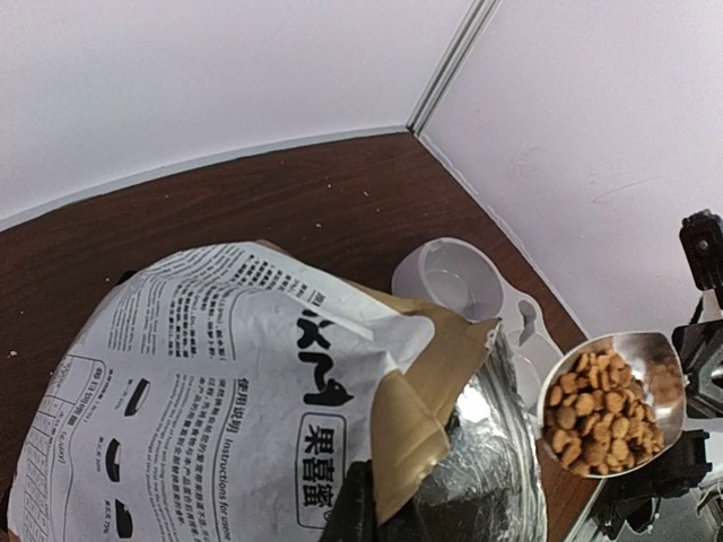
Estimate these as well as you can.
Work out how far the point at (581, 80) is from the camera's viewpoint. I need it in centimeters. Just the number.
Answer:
50.8
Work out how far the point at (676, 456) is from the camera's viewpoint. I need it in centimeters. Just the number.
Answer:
35.1
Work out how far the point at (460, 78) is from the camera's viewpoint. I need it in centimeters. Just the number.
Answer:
67.4
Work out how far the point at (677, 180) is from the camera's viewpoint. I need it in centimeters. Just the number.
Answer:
44.9
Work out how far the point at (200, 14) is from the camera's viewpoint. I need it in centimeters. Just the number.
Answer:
33.3
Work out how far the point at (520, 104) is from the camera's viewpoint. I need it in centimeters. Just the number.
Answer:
60.8
